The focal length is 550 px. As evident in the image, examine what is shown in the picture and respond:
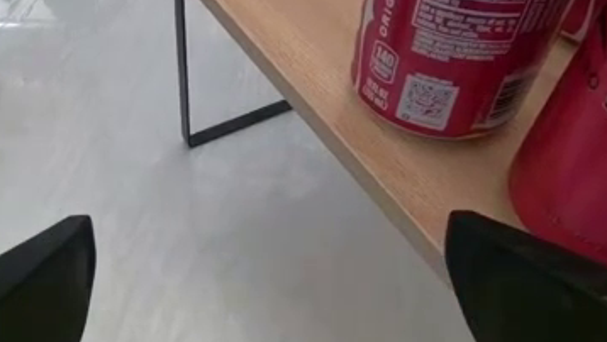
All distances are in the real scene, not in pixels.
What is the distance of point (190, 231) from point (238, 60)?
0.579ft

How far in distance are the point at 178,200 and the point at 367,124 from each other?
0.185 meters

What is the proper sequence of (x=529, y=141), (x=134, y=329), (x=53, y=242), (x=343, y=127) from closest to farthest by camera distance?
1. (x=53, y=242)
2. (x=529, y=141)
3. (x=343, y=127)
4. (x=134, y=329)

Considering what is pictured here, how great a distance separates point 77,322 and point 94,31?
439 millimetres

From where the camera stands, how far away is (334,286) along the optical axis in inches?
13.38

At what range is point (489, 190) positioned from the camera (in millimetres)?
206

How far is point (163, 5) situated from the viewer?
50.9cm

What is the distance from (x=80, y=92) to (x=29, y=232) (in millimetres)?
136

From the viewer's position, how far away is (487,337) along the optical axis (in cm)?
10.0

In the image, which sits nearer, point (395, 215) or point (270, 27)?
point (395, 215)

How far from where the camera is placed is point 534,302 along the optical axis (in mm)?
88

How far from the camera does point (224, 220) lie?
0.360 metres

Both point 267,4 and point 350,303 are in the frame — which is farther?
point 350,303

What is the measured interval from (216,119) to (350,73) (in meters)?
0.198

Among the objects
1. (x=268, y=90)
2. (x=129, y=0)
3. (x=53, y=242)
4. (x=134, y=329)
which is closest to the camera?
(x=53, y=242)

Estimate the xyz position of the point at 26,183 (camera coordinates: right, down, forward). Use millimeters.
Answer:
(-192, 9, 358)

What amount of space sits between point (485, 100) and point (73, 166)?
0.286m

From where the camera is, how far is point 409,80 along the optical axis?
0.195 m

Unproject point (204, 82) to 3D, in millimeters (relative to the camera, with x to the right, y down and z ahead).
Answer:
(-82, -73, 444)

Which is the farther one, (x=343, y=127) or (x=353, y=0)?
(x=353, y=0)

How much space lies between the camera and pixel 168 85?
43.7cm

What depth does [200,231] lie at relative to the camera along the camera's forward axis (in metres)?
0.353

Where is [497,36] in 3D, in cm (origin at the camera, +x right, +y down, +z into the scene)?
(5.7, -4.1, 17.5)
